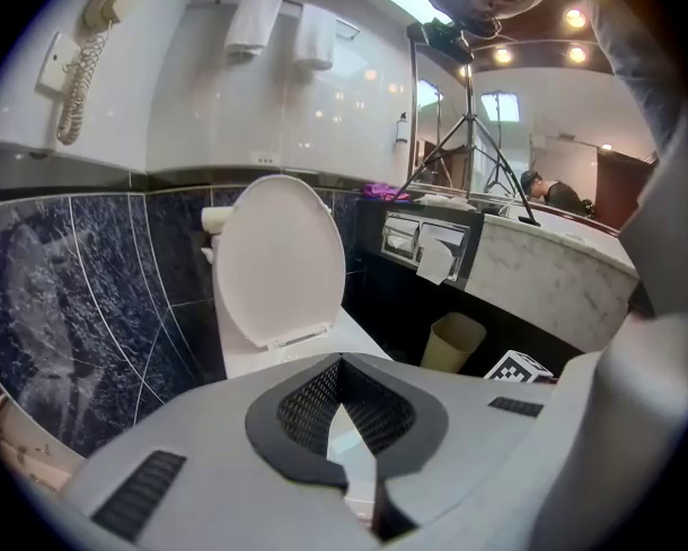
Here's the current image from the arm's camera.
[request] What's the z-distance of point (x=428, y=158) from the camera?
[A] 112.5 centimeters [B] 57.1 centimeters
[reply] [B] 57.1 centimeters
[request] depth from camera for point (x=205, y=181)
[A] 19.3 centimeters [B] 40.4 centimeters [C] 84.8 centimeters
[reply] [B] 40.4 centimeters
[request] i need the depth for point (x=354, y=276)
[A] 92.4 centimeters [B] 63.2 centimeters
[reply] [A] 92.4 centimeters
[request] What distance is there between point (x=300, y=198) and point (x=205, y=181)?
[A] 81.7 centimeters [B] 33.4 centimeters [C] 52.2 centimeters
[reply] [B] 33.4 centimeters
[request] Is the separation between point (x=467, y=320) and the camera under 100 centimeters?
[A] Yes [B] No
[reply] [A] Yes
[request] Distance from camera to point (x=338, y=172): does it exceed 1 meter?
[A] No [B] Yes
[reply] [A] No
